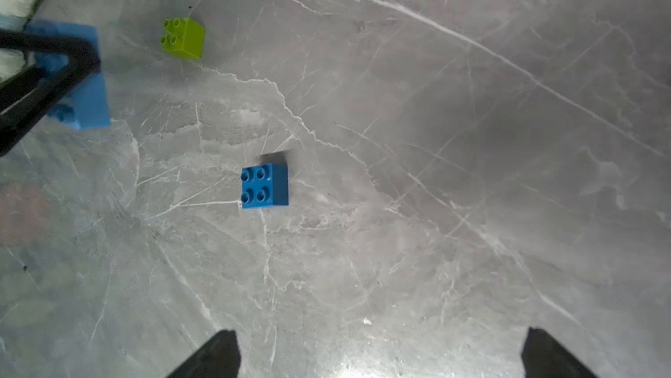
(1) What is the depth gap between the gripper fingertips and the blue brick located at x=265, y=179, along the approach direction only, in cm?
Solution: 14.7 cm
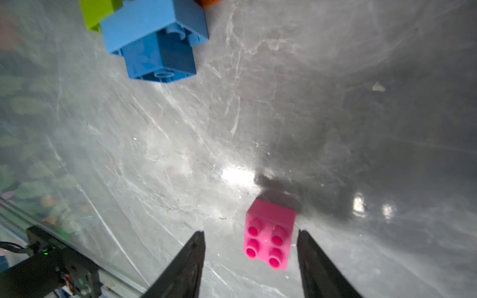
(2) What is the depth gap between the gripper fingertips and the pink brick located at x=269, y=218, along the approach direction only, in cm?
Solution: 1.3 cm
